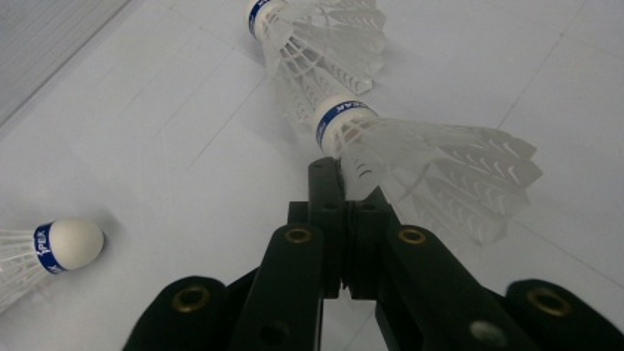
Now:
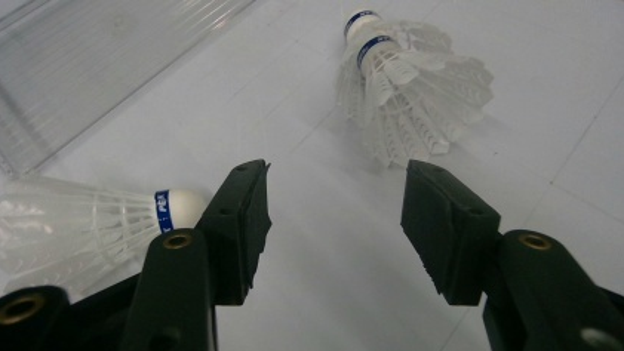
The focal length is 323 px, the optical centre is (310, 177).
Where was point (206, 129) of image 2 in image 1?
[105, 141]
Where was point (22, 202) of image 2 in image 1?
out of view
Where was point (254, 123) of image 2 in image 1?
[154, 131]
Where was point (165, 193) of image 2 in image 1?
[46, 228]
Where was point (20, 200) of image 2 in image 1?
out of view
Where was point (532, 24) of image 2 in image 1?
out of view
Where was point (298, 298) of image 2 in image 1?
hidden
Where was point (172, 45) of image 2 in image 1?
[67, 39]
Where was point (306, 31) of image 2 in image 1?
[211, 14]
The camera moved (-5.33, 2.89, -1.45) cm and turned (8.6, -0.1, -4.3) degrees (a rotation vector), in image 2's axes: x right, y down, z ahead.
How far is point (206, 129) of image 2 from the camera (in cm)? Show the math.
Same point in image 1: (105, 141)
Lens distortion: small
Without the rotation = (105, 141) rotated by (-8.6, 0.1, 4.3) degrees = (109, 175)
Shift in x = 109 - 206 = -97 px
Pixels from centre = 109 - 310 = -201 px
Depth = (focal length × move right - pixels from centre × move ahead) / shift = (323 × (-5.33) - (-201) × (-1.45)) / (-97) = (-1721.59 - 291.45) / (-97) = -2013.04 / (-97) = 20.8 cm
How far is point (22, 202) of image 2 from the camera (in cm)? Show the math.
Same point in image 1: out of view, so can't triangulate
Estimated depth ≈ 13.4 cm
